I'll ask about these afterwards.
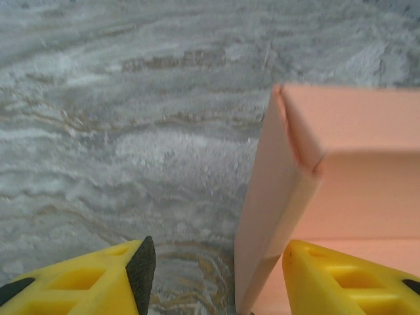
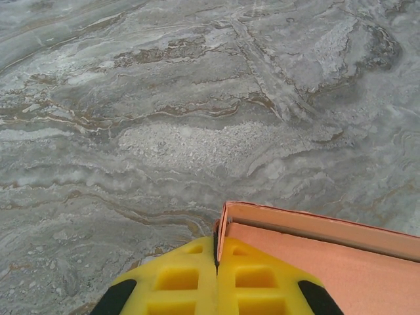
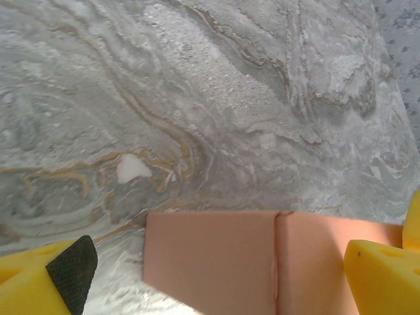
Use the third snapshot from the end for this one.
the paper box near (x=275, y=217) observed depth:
7.5 cm
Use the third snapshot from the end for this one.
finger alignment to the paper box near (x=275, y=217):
right 1.7 cm, up 2.4 cm
